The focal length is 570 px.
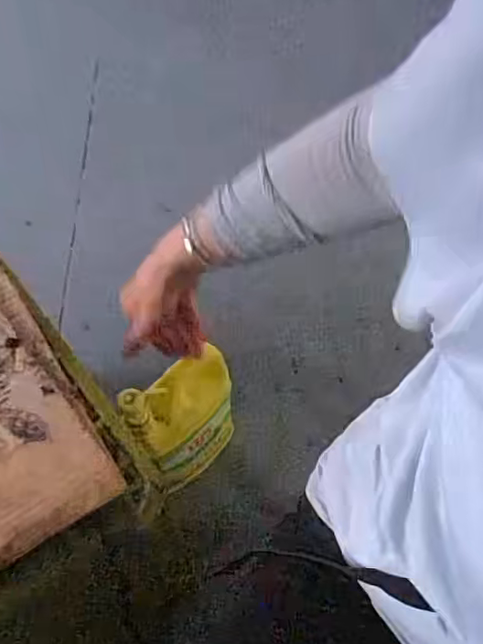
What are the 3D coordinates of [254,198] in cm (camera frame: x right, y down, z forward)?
(1.0, -8.3, 47.2)

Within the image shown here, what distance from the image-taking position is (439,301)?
0.290 m

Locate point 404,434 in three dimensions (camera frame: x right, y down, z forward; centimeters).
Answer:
(10.3, 7.4, 35.5)

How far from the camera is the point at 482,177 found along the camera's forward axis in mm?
239

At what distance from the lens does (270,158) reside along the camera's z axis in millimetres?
470

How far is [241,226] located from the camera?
48.0 cm

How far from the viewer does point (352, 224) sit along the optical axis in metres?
0.440

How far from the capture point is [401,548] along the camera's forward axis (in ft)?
1.111

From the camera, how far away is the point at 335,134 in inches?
17.08

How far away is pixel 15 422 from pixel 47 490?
0.072 metres

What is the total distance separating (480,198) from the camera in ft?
0.794

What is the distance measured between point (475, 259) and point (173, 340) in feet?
1.325

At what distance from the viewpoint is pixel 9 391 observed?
0.505 metres

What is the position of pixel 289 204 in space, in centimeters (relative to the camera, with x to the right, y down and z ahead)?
(3.5, -7.7, 45.9)

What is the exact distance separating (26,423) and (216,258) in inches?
8.48

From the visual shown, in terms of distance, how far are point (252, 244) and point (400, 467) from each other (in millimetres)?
222
